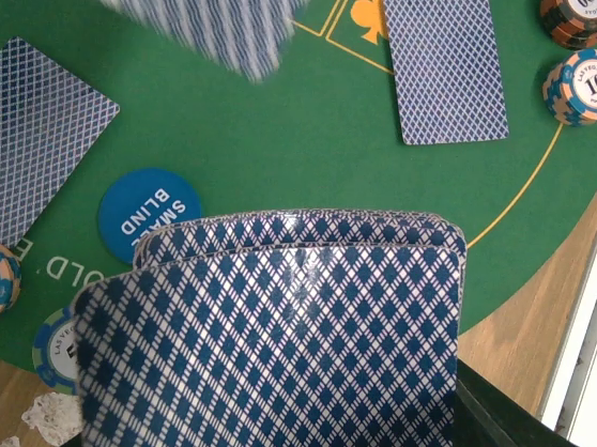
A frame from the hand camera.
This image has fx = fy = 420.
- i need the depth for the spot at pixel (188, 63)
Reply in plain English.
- The spot at pixel (188, 63) is at a depth of 21.7 cm.
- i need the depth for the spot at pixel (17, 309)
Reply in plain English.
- The spot at pixel (17, 309) is at a depth of 19.7 cm.
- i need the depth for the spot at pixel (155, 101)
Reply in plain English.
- The spot at pixel (155, 101) is at a depth of 21.3 cm.
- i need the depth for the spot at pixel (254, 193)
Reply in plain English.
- The spot at pixel (254, 193) is at a depth of 21.4 cm.
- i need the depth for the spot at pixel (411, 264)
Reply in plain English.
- The spot at pixel (411, 264) is at a depth of 6.7 cm.
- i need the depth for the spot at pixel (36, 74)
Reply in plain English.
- The spot at pixel (36, 74) is at a depth of 20.3 cm.
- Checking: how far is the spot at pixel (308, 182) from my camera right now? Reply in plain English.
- The estimated depth of the spot at pixel (308, 182) from the camera is 21.7 cm.
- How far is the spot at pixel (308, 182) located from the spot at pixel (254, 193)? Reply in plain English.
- The 3D distance between the spot at pixel (308, 182) and the spot at pixel (254, 193) comes to 2.8 cm.
